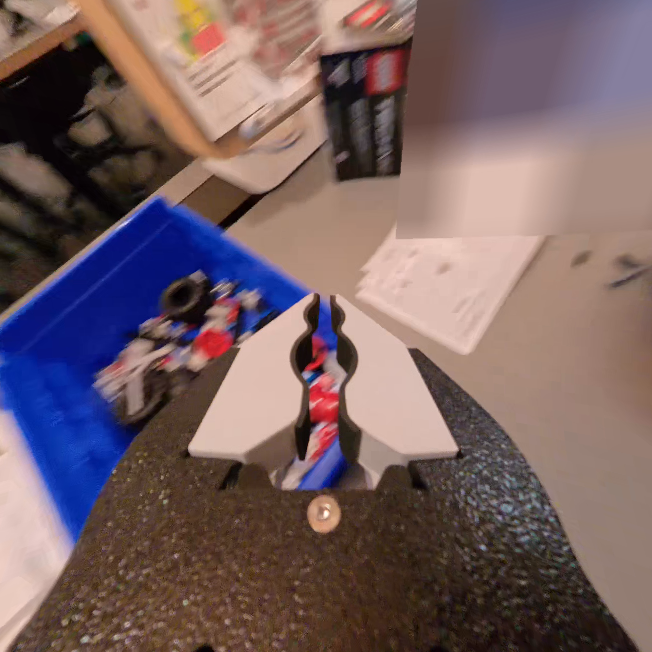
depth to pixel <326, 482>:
19.4 cm.
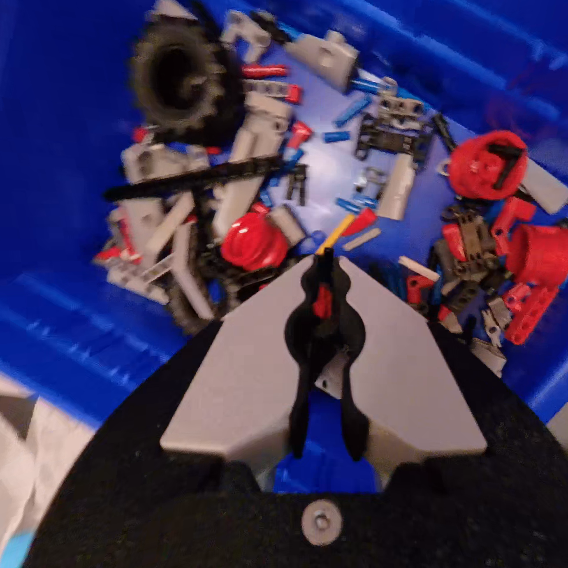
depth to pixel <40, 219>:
20.3 cm.
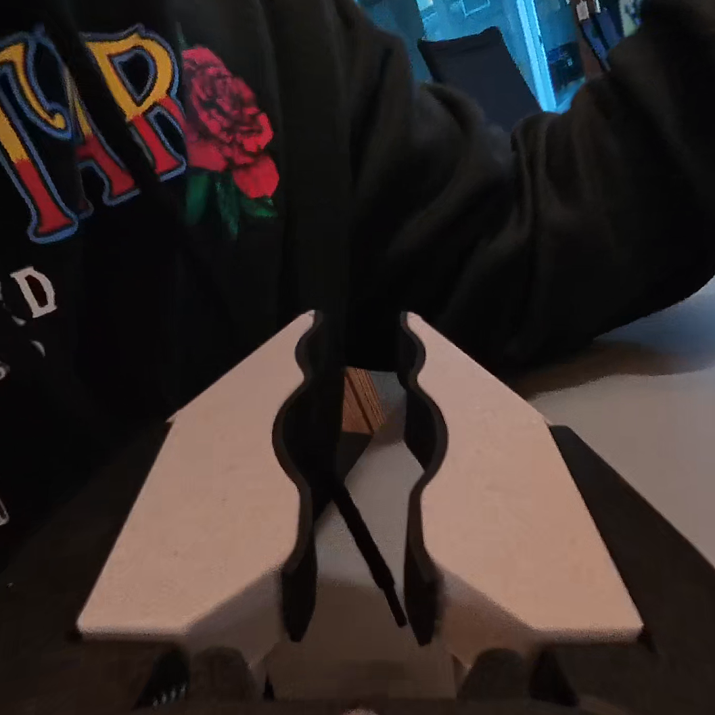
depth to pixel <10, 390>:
17.4 cm.
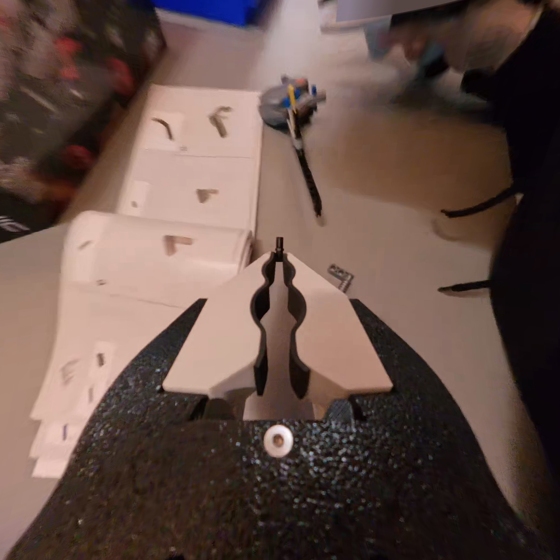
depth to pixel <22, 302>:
19.0 cm.
